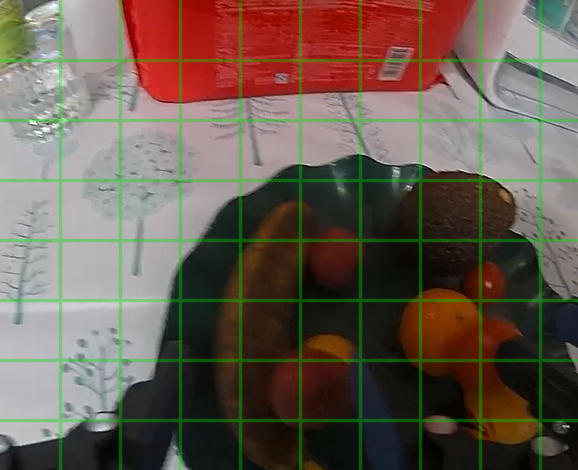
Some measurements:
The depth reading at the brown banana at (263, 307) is 0.169m.
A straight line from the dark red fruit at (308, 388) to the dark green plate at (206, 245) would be 0.097m long.
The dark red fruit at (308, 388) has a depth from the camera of 0.137m.
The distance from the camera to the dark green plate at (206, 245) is 0.199m.
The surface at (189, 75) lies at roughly 0.268m from the camera.
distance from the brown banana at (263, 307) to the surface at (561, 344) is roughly 0.189m
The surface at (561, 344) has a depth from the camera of 0.185m.
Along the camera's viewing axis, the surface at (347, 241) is 0.198m out.
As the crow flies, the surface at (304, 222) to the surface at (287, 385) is 0.093m.
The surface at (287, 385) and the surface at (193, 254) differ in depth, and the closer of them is the surface at (287, 385).
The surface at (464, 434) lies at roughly 0.072m from the camera.
